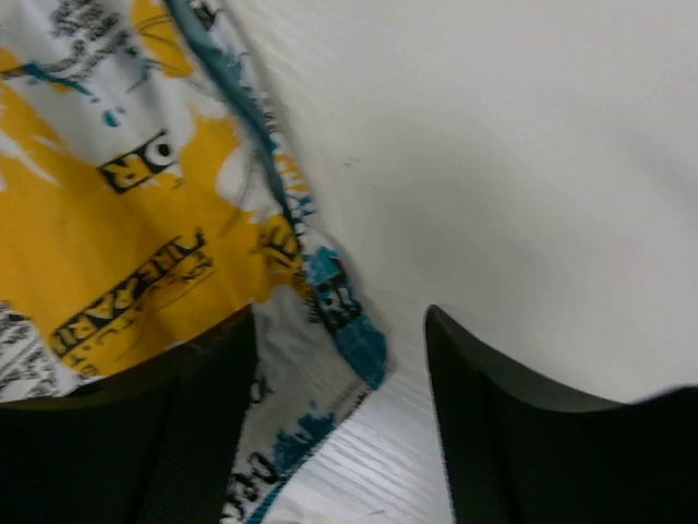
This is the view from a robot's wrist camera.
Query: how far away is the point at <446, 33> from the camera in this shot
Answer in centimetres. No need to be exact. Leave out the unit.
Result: 14
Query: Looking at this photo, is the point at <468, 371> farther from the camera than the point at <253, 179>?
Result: No
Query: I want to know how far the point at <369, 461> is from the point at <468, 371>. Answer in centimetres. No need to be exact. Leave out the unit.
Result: 10
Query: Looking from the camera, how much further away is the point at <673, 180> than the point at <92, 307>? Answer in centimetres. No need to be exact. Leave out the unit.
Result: 4
